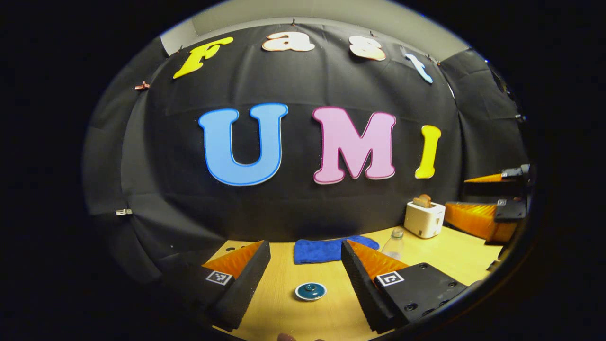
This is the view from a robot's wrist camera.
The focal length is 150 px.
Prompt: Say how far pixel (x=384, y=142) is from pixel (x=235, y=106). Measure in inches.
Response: Around 23.4 in.

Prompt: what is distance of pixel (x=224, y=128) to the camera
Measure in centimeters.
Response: I'd say 46.3 cm.

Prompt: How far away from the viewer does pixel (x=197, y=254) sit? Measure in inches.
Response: I'd say 20.9 in.

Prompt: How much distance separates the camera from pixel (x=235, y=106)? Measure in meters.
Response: The camera is 0.462 m from pixel (x=235, y=106).

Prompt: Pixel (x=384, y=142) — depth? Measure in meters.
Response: 0.535 m or so.

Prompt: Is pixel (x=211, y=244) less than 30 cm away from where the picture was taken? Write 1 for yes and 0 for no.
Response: 0

